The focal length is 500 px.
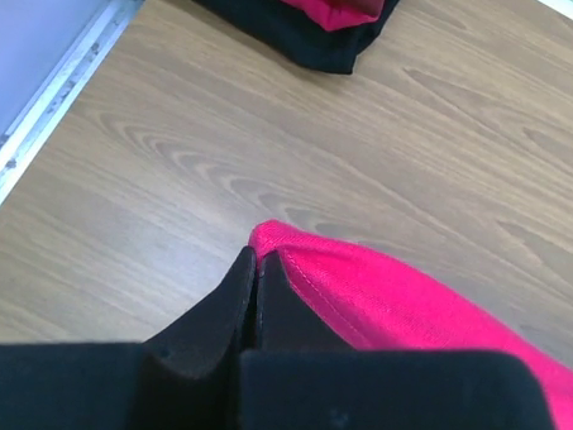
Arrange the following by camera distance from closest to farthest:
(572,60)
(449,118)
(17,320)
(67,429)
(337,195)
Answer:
(67,429), (17,320), (337,195), (449,118), (572,60)

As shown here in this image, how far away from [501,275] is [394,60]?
209 millimetres

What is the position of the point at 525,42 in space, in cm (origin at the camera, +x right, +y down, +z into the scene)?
(23.0, -16.6, 47.0)

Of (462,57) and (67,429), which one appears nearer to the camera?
(67,429)

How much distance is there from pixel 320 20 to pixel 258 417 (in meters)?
0.38

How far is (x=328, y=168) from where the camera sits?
41.1 centimetres

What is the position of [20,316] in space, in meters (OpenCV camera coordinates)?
(-0.190, 0.073, 0.352)

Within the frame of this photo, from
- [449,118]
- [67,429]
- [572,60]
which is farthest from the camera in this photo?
[572,60]

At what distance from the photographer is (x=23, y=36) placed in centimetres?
37.2

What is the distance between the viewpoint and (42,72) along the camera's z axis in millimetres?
413

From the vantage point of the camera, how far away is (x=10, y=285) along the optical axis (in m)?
0.35

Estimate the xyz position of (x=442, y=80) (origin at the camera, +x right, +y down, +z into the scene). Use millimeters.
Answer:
(141, -122, 446)

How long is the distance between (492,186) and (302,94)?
18.4 cm

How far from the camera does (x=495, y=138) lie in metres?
0.44

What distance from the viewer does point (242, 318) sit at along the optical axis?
93mm

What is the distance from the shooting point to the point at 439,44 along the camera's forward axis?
0.45 metres

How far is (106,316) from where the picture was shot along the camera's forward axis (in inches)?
14.21

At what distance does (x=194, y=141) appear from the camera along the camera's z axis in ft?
1.31

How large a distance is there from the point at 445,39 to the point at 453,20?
2.3cm

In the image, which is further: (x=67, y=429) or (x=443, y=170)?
(x=443, y=170)

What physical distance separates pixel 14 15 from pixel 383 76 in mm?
299

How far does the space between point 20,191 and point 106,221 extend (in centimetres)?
6.8

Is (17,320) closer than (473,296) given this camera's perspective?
Yes
